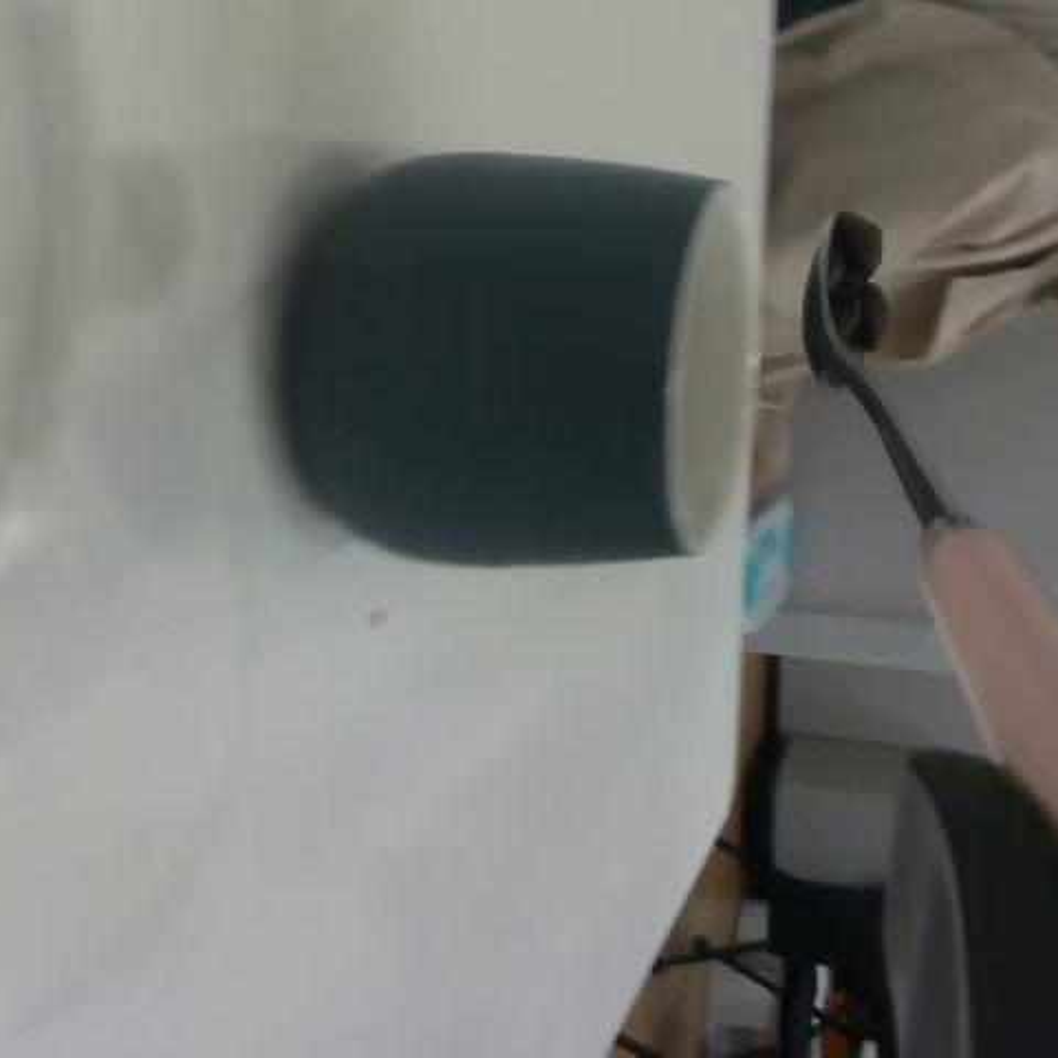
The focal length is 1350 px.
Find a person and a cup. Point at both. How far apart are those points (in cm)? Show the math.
Person: pixel (975, 199), depth ≈ 105.0 cm
Cup: pixel (490, 355), depth ≈ 26.3 cm
Gap across the image ≈ 42.1 cm
Depth gap = 105.0 − 26.3 = 78.7 cm
Distance = √(gap across the image² + depth gap²) = √(42.1² + 78.7²) = 89.3 cm
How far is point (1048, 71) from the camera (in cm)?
111.2
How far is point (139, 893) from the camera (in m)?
0.268
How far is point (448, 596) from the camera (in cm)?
39.4
